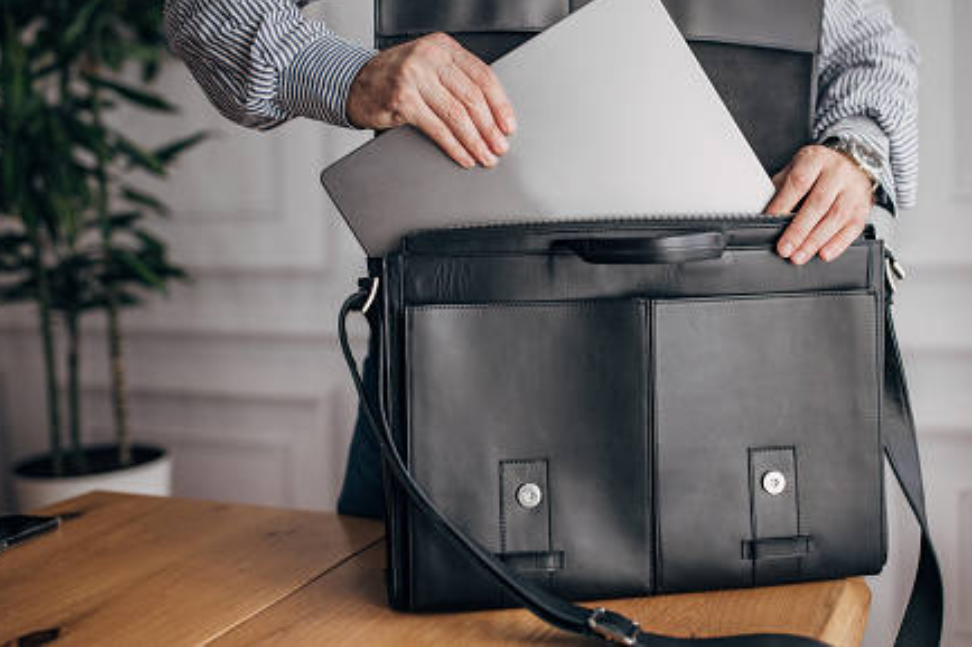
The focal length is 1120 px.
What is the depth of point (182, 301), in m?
2.279
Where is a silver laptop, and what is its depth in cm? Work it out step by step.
Location: (569, 137)
Edge pixels: (332, 195), (722, 101)
Span in the image = √((722 - 332)² + (195 - 101)²) = 401 px
True span ≈ 30.2 cm
Distance = focal length × true span / span in the image = 1120 × 30.2 / 401 = 84.3 cm
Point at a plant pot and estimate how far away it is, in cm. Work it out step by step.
Location: (95, 480)
Edge pixels: (14, 486), (171, 466)
Span in the image = √((171 - 14)² + (486 - 466)²) = 158 px
True span ≈ 27.5 cm
Distance = focal length × true span / span in the image = 1120 × 27.5 / 158 = 194.9 cm
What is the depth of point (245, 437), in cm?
222.3
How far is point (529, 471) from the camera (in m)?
0.796
